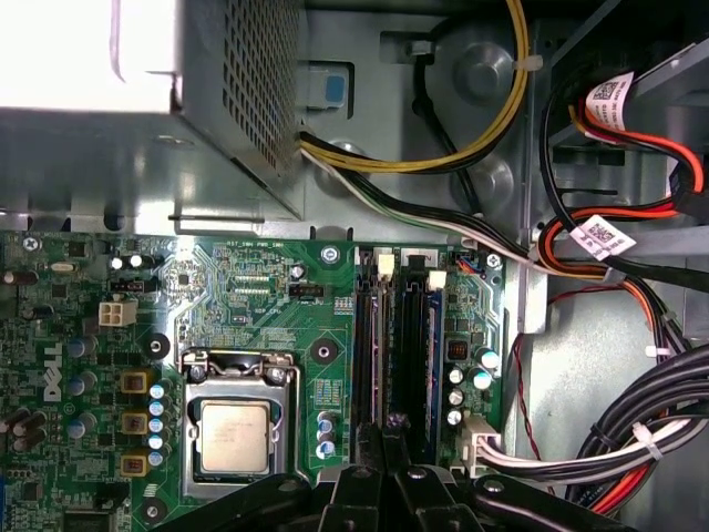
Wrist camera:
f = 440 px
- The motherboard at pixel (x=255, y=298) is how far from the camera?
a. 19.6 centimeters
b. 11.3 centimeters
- a. 19.6 centimeters
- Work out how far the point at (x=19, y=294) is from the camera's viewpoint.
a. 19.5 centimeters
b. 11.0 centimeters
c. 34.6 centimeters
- a. 19.5 centimeters
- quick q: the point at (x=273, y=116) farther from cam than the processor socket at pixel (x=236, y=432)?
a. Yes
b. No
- b. No
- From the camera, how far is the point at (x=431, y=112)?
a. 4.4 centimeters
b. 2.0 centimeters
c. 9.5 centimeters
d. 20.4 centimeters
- d. 20.4 centimeters
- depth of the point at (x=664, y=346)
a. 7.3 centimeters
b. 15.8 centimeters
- b. 15.8 centimeters
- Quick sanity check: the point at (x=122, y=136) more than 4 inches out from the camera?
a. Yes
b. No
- b. No
